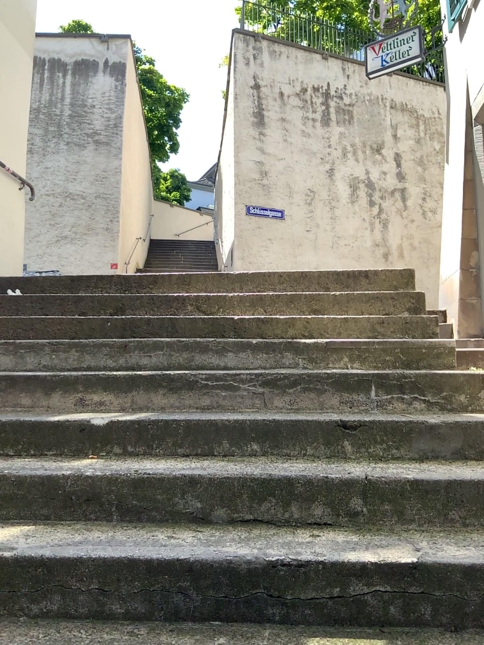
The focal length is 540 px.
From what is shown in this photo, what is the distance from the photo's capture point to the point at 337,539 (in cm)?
154

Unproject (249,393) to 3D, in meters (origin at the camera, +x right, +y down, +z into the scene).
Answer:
(0.03, 0.31, 2.32)

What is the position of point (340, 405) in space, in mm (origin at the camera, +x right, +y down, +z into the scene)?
(398, 347, 2203)

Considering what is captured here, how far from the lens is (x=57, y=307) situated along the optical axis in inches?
134

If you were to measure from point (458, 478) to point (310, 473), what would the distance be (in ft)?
1.57

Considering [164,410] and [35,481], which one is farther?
[164,410]

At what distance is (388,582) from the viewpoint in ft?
4.55

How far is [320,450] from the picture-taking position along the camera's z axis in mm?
1967

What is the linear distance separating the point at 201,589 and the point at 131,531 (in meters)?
0.31

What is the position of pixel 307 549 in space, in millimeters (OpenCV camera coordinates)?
(174, 618, 1456)

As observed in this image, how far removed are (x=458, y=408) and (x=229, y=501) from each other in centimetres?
104

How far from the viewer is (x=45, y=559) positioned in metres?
1.44

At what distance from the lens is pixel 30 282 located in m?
3.70

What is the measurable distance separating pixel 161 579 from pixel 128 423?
0.80 meters

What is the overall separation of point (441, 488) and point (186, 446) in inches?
35.4

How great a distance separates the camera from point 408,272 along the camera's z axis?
3.38 m

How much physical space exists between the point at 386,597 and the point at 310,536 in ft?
0.86

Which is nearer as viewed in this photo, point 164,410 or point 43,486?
point 43,486

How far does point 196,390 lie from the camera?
2365 millimetres

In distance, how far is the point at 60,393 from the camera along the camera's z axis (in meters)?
2.38
